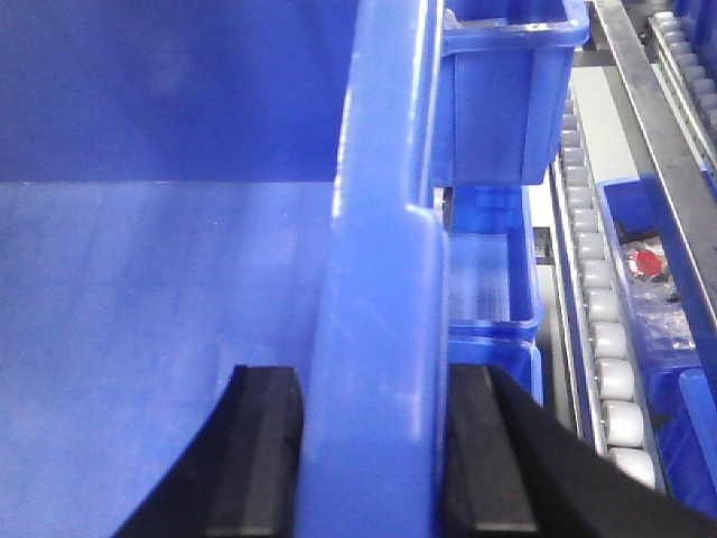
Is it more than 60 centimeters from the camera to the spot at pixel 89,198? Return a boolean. False
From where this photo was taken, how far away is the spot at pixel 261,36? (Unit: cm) 22.9 centimeters.
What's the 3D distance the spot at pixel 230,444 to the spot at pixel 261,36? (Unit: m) 0.186 meters.
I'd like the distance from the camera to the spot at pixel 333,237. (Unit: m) 0.101 meters.
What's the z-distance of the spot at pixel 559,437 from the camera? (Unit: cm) 8.6 centimeters.
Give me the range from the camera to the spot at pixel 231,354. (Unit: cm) 27.2 centimeters.
